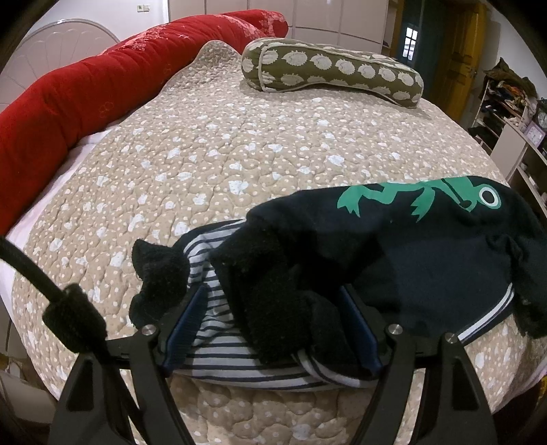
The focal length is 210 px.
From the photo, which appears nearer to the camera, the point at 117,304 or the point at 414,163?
the point at 117,304

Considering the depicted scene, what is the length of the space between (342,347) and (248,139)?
0.211m

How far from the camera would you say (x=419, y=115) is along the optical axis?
33.1cm

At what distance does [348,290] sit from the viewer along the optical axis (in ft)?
0.306

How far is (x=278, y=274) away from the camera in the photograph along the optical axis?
0.297 ft

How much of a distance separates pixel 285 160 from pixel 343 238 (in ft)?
0.359

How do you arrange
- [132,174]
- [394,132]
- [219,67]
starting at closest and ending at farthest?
[132,174], [394,132], [219,67]

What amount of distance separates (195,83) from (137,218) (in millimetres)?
406

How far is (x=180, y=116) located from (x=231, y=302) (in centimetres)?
29.6

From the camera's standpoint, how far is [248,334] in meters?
0.084

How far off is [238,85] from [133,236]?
0.403 m

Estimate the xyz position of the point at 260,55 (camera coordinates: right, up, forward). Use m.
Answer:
(-0.020, 0.314, 0.282)

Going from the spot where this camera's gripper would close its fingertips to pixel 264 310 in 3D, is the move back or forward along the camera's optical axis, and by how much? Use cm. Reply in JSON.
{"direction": "back", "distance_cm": 5.0}

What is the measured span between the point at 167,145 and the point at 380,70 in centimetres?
42.8

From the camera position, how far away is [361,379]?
62 millimetres

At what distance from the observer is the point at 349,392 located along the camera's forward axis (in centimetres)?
8.3

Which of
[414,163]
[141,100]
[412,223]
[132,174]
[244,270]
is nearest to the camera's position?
[244,270]

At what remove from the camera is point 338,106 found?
284 millimetres

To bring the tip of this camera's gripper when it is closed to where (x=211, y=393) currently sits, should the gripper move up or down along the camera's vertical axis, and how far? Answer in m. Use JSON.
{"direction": "down", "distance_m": 0.050}

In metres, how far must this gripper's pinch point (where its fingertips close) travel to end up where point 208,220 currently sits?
0.064

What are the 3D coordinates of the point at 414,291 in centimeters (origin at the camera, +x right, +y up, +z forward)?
(8.2, -3.5, 9.6)

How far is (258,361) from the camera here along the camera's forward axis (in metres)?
0.078

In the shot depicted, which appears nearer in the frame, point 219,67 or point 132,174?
point 132,174

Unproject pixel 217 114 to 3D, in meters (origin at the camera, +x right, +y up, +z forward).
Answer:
(-0.078, 0.167, 0.264)

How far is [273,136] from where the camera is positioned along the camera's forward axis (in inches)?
8.53

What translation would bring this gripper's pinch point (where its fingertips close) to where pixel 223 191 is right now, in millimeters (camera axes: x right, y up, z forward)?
(-39, 67, 35)

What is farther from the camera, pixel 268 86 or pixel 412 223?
pixel 268 86
